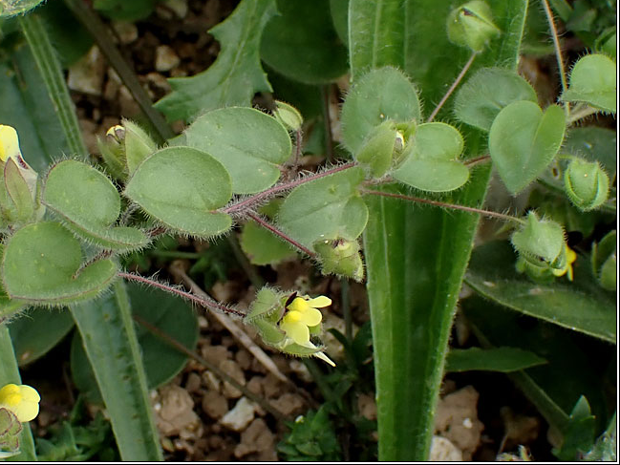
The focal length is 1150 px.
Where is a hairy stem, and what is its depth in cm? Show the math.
Pixel: (447, 204)
Edges: (365, 189), (523, 221)
Size in pixels = sqrt((523 - 365)^2 + (221 - 189)^2) = 161 px
True size ≈ 2.4 cm
Depth = focal length * true size / size in pixels = 1150 * 2.4 / 161 = 17.1 cm
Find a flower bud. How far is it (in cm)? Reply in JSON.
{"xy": [5, 182], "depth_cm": 14.8}
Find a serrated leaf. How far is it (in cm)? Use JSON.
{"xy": [235, 49], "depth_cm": 21.0}
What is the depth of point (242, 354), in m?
0.226
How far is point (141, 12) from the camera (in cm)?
23.0
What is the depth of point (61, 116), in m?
0.207
